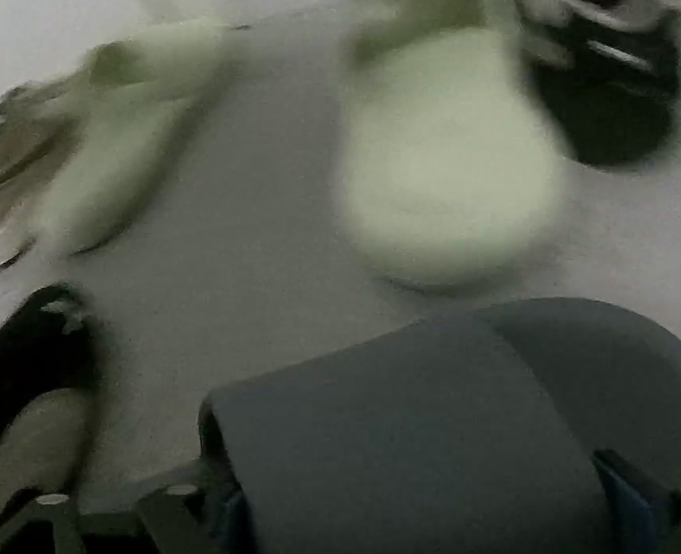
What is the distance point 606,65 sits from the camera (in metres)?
0.200

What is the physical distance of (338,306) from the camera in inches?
10.02

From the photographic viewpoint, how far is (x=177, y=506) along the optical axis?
8.6 cm

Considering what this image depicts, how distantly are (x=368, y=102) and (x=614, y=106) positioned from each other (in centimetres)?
12.7

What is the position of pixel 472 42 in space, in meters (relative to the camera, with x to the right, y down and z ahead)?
(0.064, -0.122, 0.287)

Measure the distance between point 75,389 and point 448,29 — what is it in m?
0.267

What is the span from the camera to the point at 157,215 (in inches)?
14.43

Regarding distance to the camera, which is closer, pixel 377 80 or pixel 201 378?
pixel 201 378

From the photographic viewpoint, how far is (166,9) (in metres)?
0.519

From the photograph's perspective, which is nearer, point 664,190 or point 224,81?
point 664,190

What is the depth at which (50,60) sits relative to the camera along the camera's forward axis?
1.942 feet

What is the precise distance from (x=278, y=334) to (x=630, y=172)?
0.170 meters

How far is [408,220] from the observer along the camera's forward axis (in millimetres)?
227

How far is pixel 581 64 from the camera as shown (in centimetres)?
20.6

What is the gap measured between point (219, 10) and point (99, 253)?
27.2 cm

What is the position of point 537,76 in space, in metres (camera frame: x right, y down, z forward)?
(0.082, -0.088, 0.238)

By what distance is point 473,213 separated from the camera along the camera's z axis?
0.218 m

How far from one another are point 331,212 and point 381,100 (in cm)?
6.2

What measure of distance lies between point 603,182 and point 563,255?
0.045 metres

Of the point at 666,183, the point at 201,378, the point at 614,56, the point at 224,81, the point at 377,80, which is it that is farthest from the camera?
the point at 224,81

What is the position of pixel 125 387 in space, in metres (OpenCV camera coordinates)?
(-0.108, 0.052, 0.279)

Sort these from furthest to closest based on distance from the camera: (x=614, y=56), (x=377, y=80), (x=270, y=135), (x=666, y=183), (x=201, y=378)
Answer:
(x=270, y=135), (x=377, y=80), (x=201, y=378), (x=666, y=183), (x=614, y=56)

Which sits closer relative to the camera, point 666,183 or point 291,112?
point 666,183
